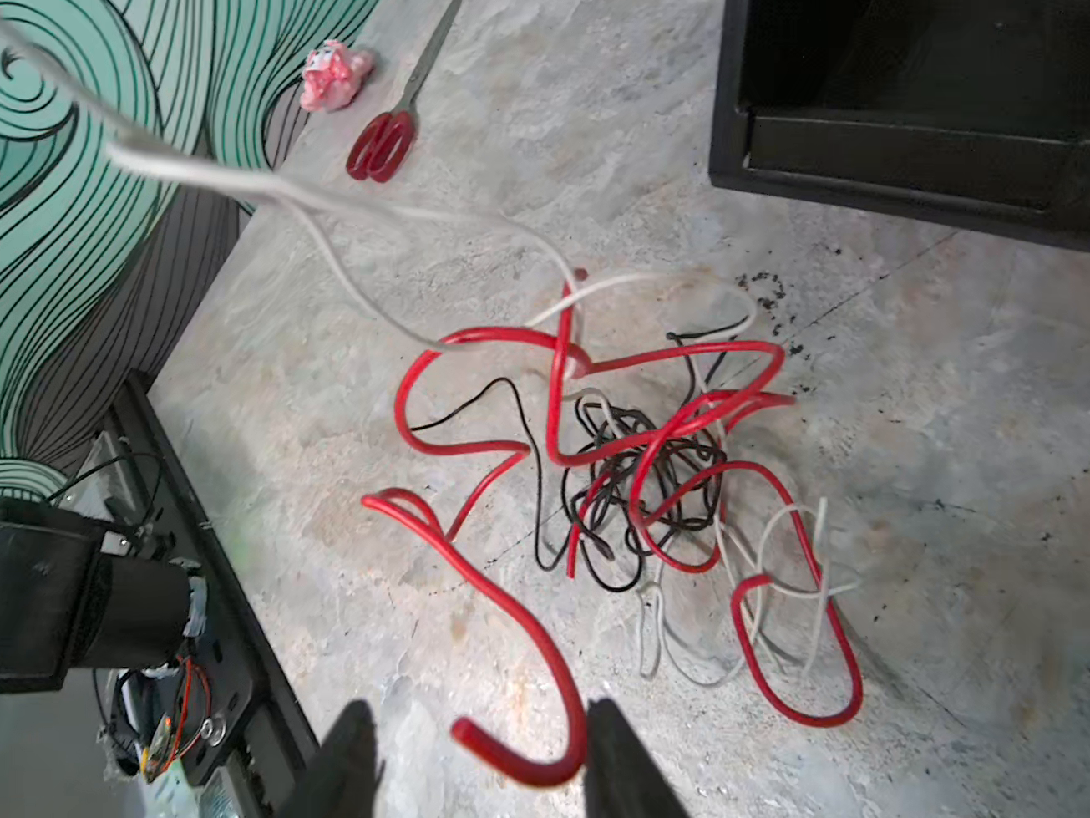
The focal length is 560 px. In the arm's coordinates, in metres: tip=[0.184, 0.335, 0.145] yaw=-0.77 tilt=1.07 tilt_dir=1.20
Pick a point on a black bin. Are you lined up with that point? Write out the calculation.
Black bin: pixel (963, 65)
Going straight down, the gripper lands at: (701, 720)
Offset right in the picture: about 0.136 m
Offset up in the picture: about 0.204 m
Picture right, in the arm's axes = (cos(yaw), sin(yaw)) = (cos(-0.77), sin(-0.77)) = (0.718, -0.696)
Picture up, in the arm's axes = (-sin(yaw), cos(yaw)) = (0.696, 0.718)
Move = offset right * picture right + offset up * picture up = 0.136 * (0.718, -0.696) + 0.204 * (0.696, 0.718) = (0.240, 0.052) m
New position = tip + move = (0.184, 0.335) + (0.240, 0.052) = (0.424, 0.387) m
Length of the move = sqrt(0.240^2 + 0.052^2) = 0.246 m
Lined up (within 0.02 m)? 0.246 >= 0.02, so no
